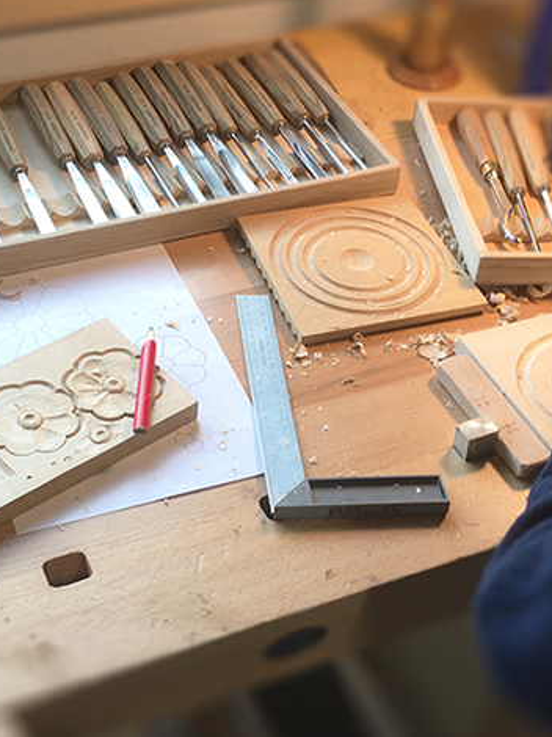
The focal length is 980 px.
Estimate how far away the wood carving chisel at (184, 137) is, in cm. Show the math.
Endpoints: (141, 68), (226, 196)
Physical span: about 13.6 cm
Span in pixels = sqrt((226 - 141)^2 + (196 - 68)^2) = 154 px
Distance = focal length * physical span / span in pixels = 980 * 13.6 / 154 = 86.5 cm
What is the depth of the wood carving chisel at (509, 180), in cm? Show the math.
Endpoints: (491, 109), (537, 252)
Physical span: about 13.4 cm
Span in pixels = sqrt((537 - 491)^2 + (252 - 109)^2) = 150 px
Distance = focal length * physical span / span in pixels = 980 * 13.4 / 150 = 87.5 cm
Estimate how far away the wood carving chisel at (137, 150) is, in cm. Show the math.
Endpoints: (100, 82), (177, 207)
Physical span: about 12.8 cm
Span in pixels = sqrt((177 - 100)^2 + (207 - 82)^2) = 147 px
Distance = focal length * physical span / span in pixels = 980 * 12.8 / 147 = 85.3 cm
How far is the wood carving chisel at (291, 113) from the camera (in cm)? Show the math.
Endpoints: (251, 54), (344, 172)
Physical span: about 14.1 cm
Span in pixels = sqrt((344 - 251)^2 + (172 - 54)^2) = 150 px
Distance = focal length * physical span / span in pixels = 980 * 14.1 / 150 = 92.1 cm
